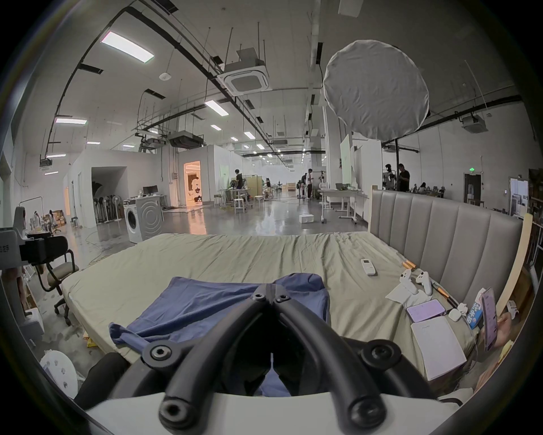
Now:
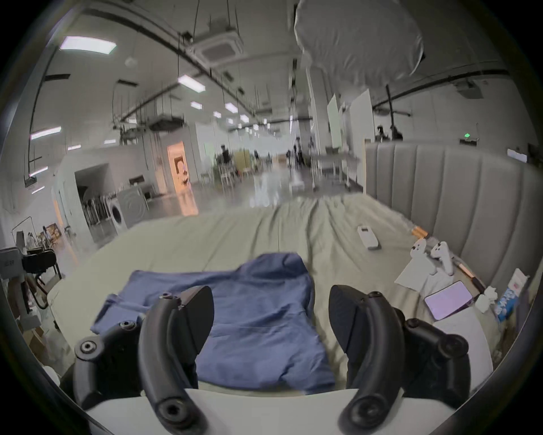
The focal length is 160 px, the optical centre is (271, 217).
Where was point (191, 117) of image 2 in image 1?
[210, 138]
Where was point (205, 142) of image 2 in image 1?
[221, 164]
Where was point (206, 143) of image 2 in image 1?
[221, 164]
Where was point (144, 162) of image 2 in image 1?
[160, 173]
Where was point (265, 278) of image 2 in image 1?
[295, 290]
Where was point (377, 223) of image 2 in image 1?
[376, 256]
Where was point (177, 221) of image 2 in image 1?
[205, 238]
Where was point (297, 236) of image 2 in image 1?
[315, 262]
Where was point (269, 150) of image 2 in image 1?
[280, 179]
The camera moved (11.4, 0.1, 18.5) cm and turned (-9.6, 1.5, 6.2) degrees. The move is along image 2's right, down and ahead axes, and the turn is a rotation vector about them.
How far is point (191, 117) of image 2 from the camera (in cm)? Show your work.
Same point in image 1: (210, 138)
Lens distortion: too large to triangulate
Depth ≈ 617.6 cm
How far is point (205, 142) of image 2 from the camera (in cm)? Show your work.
Same point in image 1: (221, 164)
Lens distortion: too large to triangulate
Depth ≈ 661.8 cm
